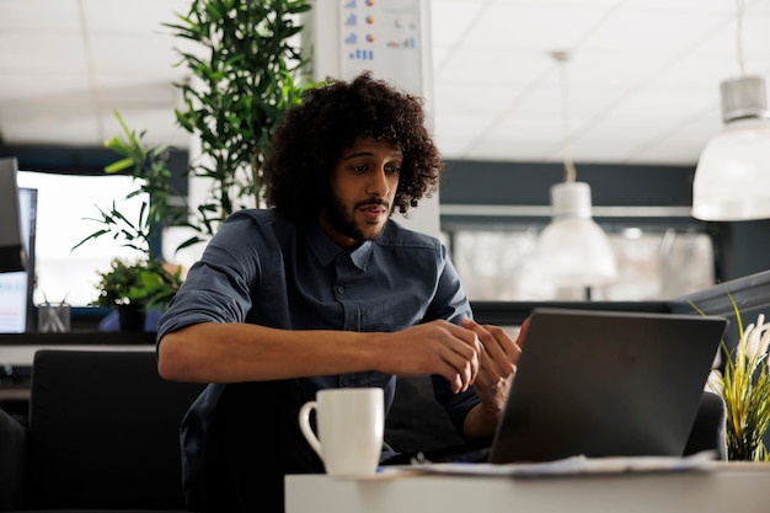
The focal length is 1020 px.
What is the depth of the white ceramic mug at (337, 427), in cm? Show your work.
Endpoints: (341, 388), (341, 476)
Real size ≈ 8.3 cm
Size in pixels = 476 - 388 = 88 px
Distance from the camera = focal length × real size / size in pixels = 1020 × 8.3 / 88 = 96.2 cm
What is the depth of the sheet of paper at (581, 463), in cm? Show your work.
Endpoints: (410, 469), (715, 459)
Real size ≈ 25.7 cm
Size in pixels = √((715 - 410)² + (469 - 459)²) = 305 px
Distance from the camera = focal length × real size / size in pixels = 1020 × 25.7 / 305 = 85.9 cm
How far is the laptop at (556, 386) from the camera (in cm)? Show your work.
Endpoints: (425, 456), (725, 320)
Real size ≈ 32.8 cm
Size in pixels = √((725 - 425)² + (456 - 320)²) = 329 px
Distance from the camera = focal length × real size / size in pixels = 1020 × 32.8 / 329 = 101.7 cm
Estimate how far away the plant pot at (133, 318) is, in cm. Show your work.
Endpoints: (118, 315), (146, 315)
Real size ≈ 9.1 cm
Size in pixels = 146 - 118 = 28 px
Distance from the camera = focal length × real size / size in pixels = 1020 × 9.1 / 28 = 331.5 cm
